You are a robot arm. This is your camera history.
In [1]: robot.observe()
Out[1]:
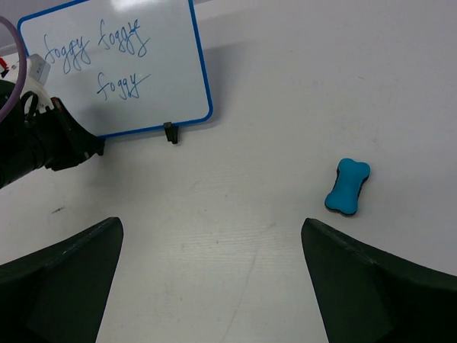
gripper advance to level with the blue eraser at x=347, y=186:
15.5 centimetres.
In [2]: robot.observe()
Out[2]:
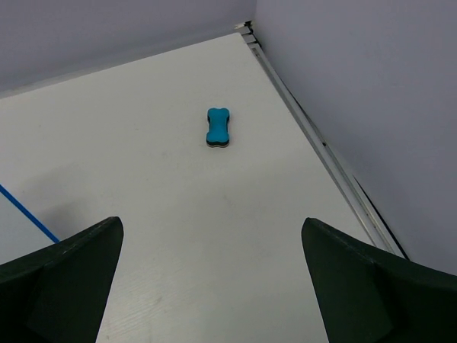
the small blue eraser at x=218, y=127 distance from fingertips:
38.5 centimetres.
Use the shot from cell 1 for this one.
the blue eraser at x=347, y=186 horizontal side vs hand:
Right.
